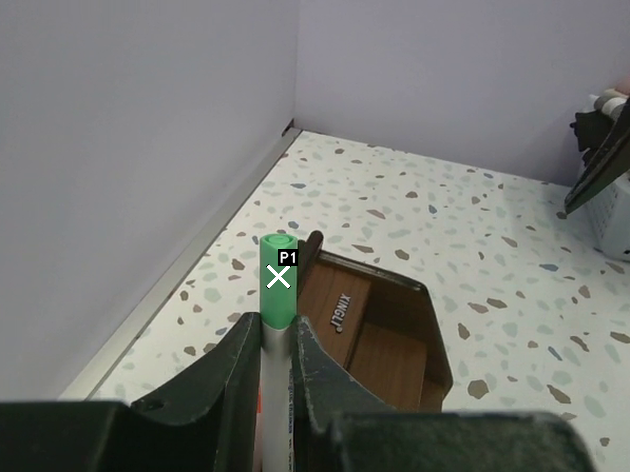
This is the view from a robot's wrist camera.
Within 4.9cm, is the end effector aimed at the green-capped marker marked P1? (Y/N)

Y

